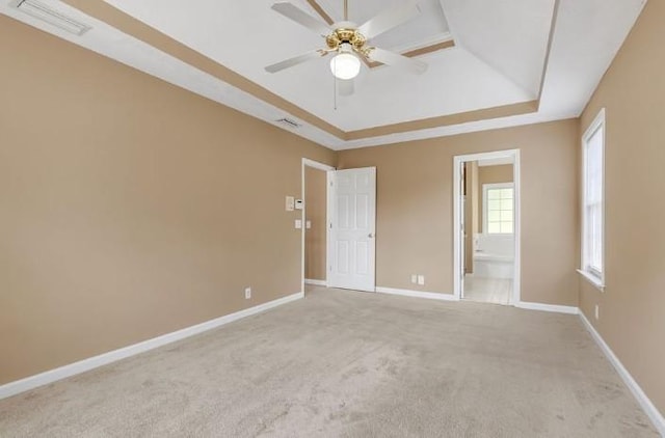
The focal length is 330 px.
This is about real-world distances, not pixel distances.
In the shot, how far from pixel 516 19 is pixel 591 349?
301 cm

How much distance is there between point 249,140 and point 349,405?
3.23 meters

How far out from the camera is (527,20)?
2.69m

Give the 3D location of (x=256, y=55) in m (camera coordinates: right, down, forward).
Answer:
(-0.77, -1.64, 3.28)

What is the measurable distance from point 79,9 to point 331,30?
66.6 inches

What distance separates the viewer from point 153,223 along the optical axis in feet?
10.1

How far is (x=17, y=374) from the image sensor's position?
88.2 inches

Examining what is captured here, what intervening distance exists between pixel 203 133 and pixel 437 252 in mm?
3689

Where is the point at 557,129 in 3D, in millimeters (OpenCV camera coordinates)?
(2970, -1187, 4320)

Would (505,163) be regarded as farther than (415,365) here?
Yes

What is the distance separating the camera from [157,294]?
3105 millimetres

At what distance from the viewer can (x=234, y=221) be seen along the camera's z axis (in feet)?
12.9

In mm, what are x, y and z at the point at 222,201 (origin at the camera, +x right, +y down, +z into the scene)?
(-1270, -199, 3791)

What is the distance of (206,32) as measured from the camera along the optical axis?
2.85 m

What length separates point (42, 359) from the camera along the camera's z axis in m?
2.36

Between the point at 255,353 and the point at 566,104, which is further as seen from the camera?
the point at 566,104

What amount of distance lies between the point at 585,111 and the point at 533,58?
3.89 feet

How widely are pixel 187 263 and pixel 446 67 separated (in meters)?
3.66

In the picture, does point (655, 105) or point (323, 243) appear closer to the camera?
point (655, 105)

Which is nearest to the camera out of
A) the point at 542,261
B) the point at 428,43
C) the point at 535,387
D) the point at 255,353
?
the point at 535,387

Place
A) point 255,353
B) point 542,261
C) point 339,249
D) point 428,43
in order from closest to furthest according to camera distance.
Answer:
1. point 255,353
2. point 428,43
3. point 542,261
4. point 339,249

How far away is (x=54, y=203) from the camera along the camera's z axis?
2422 mm

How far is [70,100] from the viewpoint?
2510 mm
